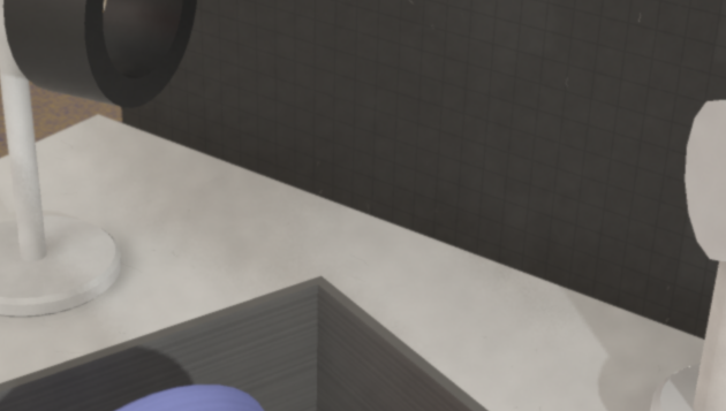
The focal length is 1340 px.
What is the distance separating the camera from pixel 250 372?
1.481ft

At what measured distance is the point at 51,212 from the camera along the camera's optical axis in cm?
94.2

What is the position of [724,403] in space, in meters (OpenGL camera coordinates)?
(0.182, -0.100, -0.675)

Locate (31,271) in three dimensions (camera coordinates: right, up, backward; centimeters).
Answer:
(-21.1, -4.2, -84.6)

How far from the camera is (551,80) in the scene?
2.828 ft

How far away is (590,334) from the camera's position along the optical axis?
0.825 metres

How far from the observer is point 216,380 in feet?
1.456

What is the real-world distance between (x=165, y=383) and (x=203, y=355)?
15mm

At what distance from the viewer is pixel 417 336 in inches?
32.17

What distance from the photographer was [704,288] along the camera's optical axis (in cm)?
85.3

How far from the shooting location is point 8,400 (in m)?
0.398

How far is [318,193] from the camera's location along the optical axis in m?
1.026

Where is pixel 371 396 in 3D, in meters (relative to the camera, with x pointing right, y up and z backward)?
(0.003, -0.063, -0.442)

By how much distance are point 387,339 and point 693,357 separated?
42.9 cm
